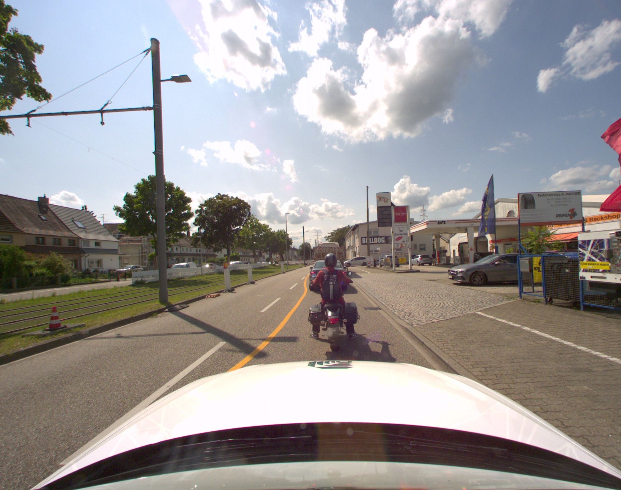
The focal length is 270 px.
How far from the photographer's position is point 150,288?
19.2 meters

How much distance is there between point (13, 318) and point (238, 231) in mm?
37466

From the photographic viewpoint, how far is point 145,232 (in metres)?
24.5

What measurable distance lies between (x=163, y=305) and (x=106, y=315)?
159 centimetres

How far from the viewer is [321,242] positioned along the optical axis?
28406 millimetres

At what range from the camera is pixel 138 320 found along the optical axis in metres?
8.20

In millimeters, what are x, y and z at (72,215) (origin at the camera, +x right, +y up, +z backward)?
(-34402, 4105, -41898)

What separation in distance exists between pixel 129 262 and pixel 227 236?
22134 mm

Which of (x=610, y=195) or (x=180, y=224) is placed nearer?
(x=610, y=195)

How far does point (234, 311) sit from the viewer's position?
8513 mm

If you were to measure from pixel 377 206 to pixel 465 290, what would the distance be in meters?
16.1

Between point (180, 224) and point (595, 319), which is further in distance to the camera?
point (180, 224)

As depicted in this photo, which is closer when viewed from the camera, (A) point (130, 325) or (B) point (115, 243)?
(A) point (130, 325)

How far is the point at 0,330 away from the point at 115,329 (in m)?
3.31

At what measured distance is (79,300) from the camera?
13776 millimetres

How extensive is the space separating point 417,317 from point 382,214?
65.8 feet

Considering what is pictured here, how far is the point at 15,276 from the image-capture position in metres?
21.6

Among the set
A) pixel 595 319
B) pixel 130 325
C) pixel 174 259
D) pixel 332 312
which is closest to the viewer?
pixel 332 312

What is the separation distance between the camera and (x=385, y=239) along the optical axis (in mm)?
48920

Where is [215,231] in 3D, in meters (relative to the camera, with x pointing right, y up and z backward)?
(-13.14, 1.84, -38.91)

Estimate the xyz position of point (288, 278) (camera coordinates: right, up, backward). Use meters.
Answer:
(-1.72, -2.70, -22.10)

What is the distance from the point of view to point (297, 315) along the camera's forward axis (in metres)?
7.46

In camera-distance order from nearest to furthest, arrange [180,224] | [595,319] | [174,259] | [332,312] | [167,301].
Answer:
[332,312] < [595,319] < [167,301] < [180,224] < [174,259]
